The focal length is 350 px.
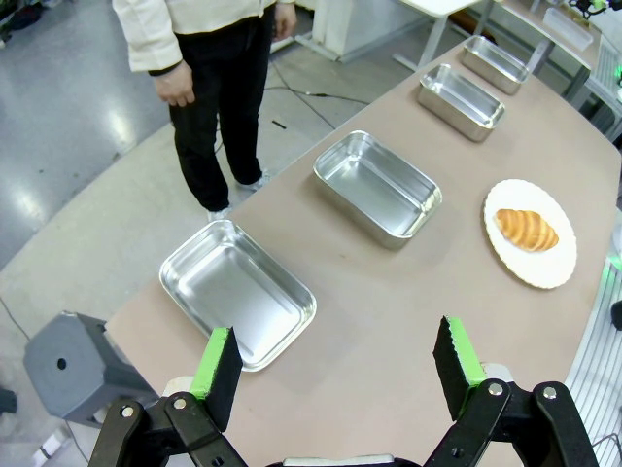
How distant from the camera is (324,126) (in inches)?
71.73

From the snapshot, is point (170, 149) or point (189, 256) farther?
point (170, 149)

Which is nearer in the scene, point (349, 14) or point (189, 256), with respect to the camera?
point (189, 256)

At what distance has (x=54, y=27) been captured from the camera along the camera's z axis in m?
2.141

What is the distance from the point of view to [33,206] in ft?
4.455

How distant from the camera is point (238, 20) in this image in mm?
644

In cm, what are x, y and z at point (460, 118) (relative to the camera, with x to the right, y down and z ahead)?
(28.7, -26.8, 63.6)

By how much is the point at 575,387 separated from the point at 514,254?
0.279 m

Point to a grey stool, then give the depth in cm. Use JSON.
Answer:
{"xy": [73, 365], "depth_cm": 53.1}

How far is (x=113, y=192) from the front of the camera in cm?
144.3

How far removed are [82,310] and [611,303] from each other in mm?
1703

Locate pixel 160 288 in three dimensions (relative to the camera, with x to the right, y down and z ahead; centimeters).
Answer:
(-22.4, 5.3, 46.4)

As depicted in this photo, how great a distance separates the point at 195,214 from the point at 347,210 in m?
1.071

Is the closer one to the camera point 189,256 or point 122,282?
point 189,256

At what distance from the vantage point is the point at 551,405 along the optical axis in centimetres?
8.1

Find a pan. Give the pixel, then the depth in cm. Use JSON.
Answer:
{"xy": [238, 290], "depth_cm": 48.0}

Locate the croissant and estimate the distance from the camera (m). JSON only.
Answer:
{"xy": [525, 229], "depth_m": 0.540}

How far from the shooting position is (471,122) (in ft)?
2.048

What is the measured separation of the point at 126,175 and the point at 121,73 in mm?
978

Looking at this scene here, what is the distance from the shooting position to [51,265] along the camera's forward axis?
1245 mm
